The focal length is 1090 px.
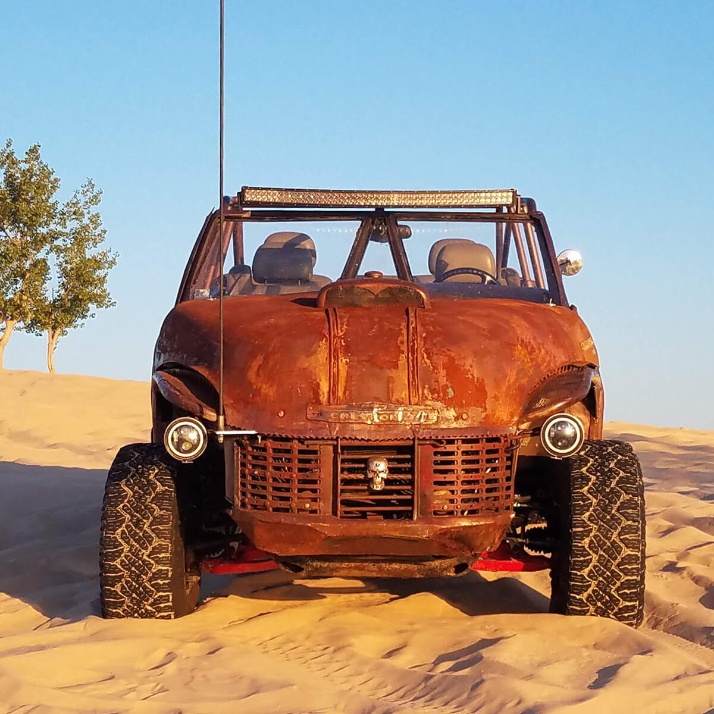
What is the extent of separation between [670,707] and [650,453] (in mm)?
11781

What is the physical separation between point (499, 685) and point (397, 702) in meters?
0.38

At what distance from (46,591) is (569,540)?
2879 millimetres

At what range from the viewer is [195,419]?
4625 mm

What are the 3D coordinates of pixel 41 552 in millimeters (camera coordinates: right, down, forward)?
(-2016, 1250, 6973)

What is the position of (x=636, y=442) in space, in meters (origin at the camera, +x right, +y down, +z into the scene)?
(4.21, 1.29, 16.42)

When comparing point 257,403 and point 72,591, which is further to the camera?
point 72,591

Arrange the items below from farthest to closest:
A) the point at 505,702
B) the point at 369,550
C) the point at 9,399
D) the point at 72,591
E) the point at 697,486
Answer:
the point at 9,399
the point at 697,486
the point at 72,591
the point at 369,550
the point at 505,702

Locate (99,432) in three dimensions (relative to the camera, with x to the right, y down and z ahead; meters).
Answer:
(-3.59, 1.05, 15.22)

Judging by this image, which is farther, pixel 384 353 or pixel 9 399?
pixel 9 399

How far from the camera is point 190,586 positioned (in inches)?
203

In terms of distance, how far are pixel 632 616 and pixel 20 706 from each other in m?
2.65

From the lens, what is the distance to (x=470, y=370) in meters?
4.50

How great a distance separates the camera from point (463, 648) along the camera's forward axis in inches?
177

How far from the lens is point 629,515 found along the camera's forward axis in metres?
4.76

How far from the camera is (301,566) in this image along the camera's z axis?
4828 millimetres

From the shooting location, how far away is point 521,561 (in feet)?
16.8

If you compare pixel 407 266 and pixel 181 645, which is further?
pixel 407 266

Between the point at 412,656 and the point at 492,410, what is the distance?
3.44 feet

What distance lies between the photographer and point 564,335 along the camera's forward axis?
4969mm

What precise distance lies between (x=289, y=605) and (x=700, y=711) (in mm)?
2378

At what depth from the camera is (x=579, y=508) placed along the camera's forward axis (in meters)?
4.75

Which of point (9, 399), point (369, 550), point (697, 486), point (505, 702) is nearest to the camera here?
point (505, 702)
